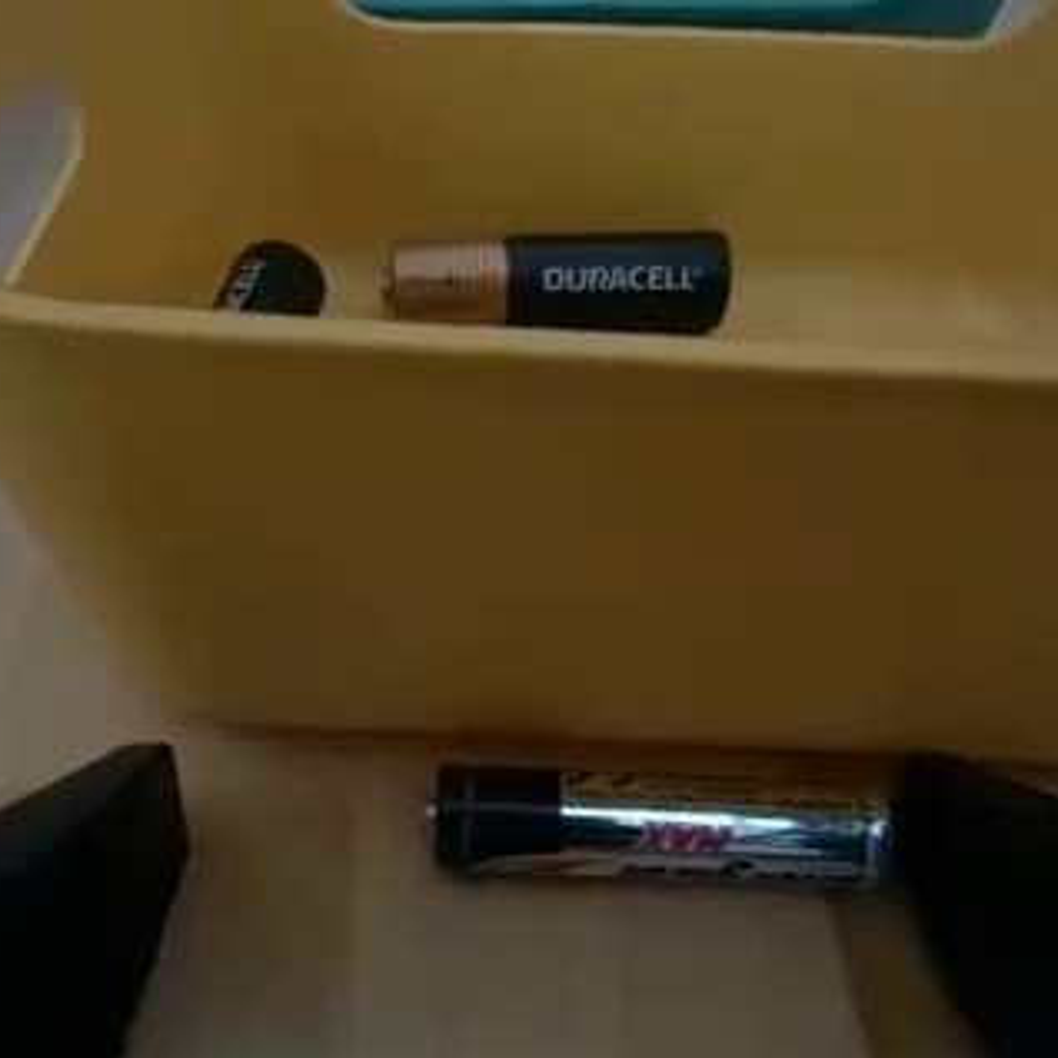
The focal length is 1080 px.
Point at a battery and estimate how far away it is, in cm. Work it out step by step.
Position in the image: (527, 820)
Edges: (430, 826), (889, 826)
Span in the image = 889 − 430 = 459 px
Actual span ≈ 4.2 cm
Depth = focal length × actual span ÷ span in the image = 1080 × 4.2 ÷ 459 = 9.9 cm
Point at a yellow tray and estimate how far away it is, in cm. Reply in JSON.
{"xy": [1043, 500], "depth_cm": 7.1}
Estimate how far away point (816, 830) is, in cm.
9.8
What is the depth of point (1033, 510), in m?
0.072
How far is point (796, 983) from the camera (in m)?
0.095
